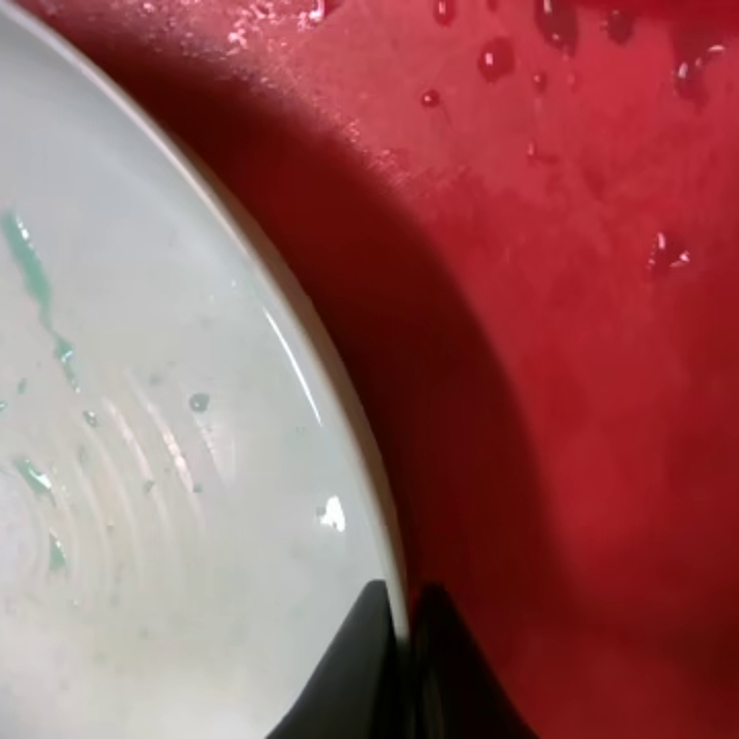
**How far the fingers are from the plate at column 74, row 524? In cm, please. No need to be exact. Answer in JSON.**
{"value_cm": 6}

